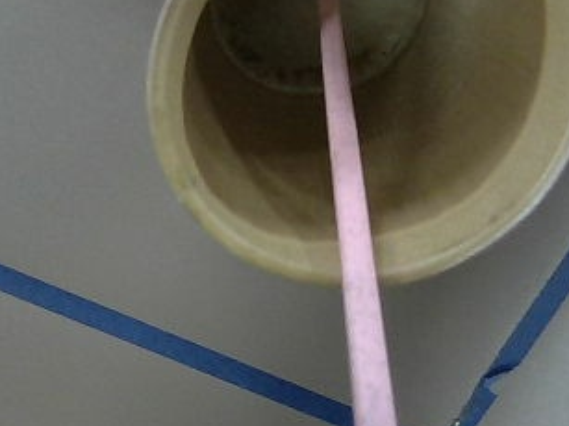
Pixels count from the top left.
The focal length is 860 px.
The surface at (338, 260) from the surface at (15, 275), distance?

16.9 cm

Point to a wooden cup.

(373, 86)

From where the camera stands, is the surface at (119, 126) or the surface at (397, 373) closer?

the surface at (119, 126)

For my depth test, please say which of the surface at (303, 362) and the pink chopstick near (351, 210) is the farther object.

the surface at (303, 362)

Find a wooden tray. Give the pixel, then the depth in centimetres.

There isn't a wooden tray in this view.

